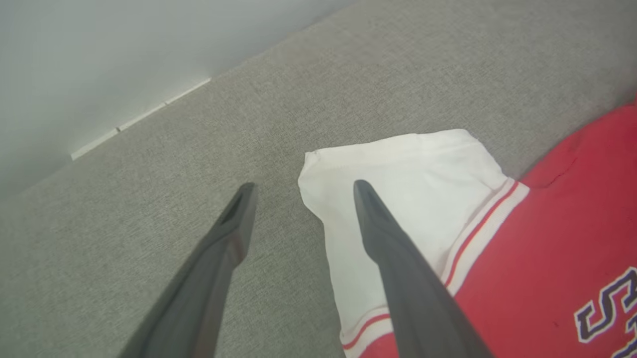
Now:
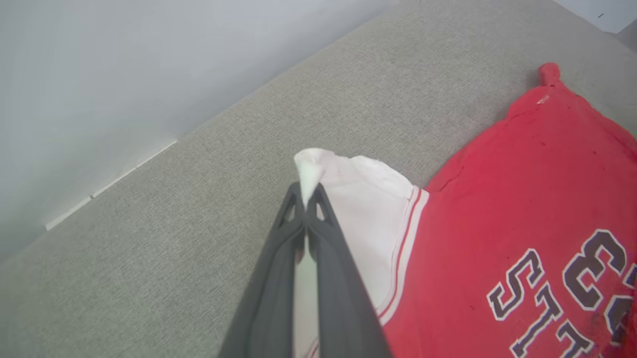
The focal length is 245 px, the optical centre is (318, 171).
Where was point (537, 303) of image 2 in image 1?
[627, 330]
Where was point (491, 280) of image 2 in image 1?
[582, 297]
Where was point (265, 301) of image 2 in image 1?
on the gripper
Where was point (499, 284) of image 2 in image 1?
[591, 303]
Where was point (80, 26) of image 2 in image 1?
out of view
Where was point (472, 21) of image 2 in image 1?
out of view
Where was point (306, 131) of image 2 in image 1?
[380, 82]
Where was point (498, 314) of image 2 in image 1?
[583, 335]
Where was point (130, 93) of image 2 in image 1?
[165, 13]
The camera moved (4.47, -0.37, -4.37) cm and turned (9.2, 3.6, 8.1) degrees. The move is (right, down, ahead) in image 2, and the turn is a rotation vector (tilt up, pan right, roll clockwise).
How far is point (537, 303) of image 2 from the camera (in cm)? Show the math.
In image 1: (627, 330)
Lens distortion: too large to triangulate
Depth by eye ≈ 19.6 cm
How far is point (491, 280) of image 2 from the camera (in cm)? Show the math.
In image 1: (582, 297)
Lens distortion: too large to triangulate
Depth by eye ≈ 20.2 cm
